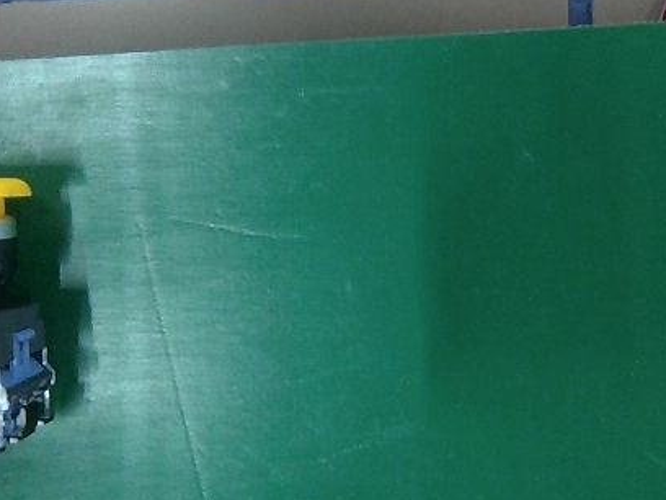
At what distance from the camera does the spot at (160, 53) appear? -> 0.237 m
Which of the spot at (276, 13) and the spot at (452, 97) is at the front, depth-wise? -> the spot at (452, 97)
How far does the spot at (397, 357) sit from the spot at (452, 97)? -> 0.080 m
Need depth of the spot at (338, 378) from the camera. -> 0.234 m
